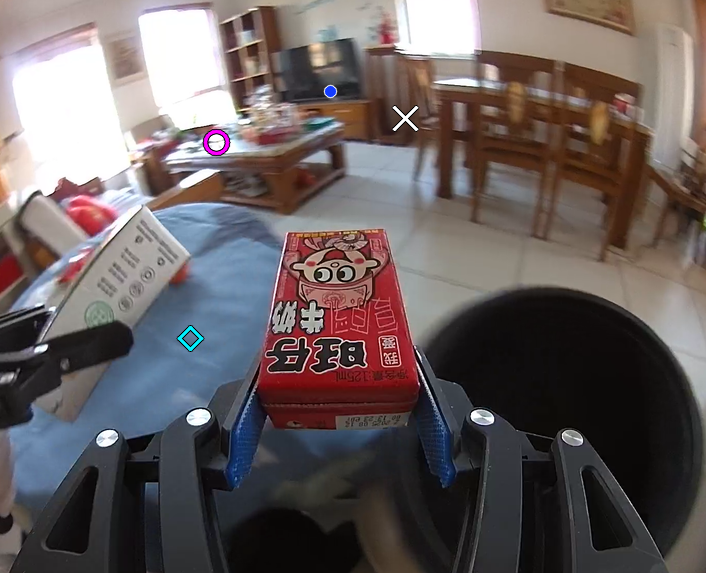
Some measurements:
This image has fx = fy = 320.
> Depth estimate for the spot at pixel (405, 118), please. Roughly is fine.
Approx. 3.0 metres
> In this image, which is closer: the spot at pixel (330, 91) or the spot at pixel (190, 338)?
The spot at pixel (190, 338)
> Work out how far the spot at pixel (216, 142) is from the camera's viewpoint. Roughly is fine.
Approx. 2.3 metres
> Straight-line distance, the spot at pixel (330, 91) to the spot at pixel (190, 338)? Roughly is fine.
Approx. 3.7 metres
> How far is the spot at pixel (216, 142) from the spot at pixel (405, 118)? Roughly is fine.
Approx. 1.9 metres
